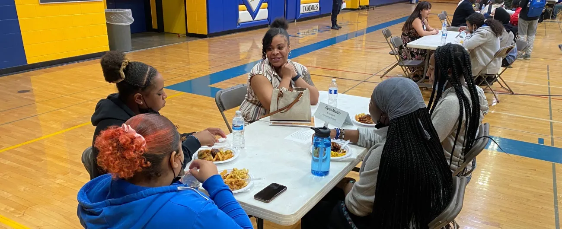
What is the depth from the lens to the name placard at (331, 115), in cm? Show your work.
Opposite edges: (315, 110), (345, 122)
True size across the line of sight: about 20.4 cm
Size in pixels = sqrt((345 - 315)^2 + (122 - 110)^2) = 32 px
Focal length: about 400 px
Distance from the camera = focal length * true size / size in pixels = 400 * 20.4 / 32 = 255.0 cm
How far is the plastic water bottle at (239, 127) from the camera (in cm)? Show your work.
Opposite edges: (238, 110), (238, 149)
True size across the line of sight: about 22.5 cm
Size in pixels = 149 - 110 = 39 px
Distance from the camera = focal length * true size / size in pixels = 400 * 22.5 / 39 = 230.8 cm
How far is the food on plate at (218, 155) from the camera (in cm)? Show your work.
Opposite edges: (197, 155), (234, 155)
True size across the line of sight: about 19.6 cm
Size in pixels = 234 - 197 = 37 px
Distance from the camera = focal length * true size / size in pixels = 400 * 19.6 / 37 = 211.9 cm
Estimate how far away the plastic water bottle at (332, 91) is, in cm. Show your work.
Opposite edges: (333, 78), (332, 106)
True size across the line of sight: about 21.8 cm
Size in pixels = sqrt((333 - 332)^2 + (106 - 78)^2) = 28 px
Distance from the camera = focal length * true size / size in pixels = 400 * 21.8 / 28 = 311.4 cm
